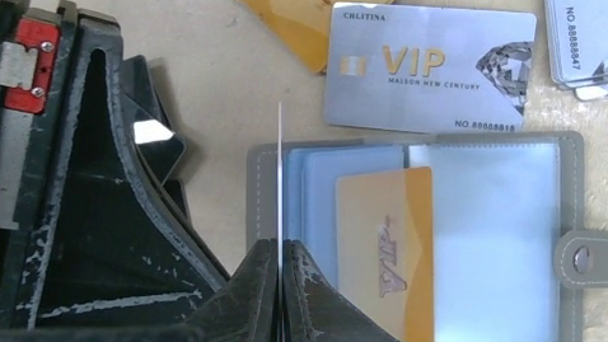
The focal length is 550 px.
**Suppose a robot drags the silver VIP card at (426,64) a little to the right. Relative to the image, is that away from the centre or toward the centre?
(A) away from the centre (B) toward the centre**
A

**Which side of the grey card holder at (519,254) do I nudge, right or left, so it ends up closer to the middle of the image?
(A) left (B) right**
B

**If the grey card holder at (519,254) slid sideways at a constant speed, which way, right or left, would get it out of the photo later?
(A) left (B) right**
A

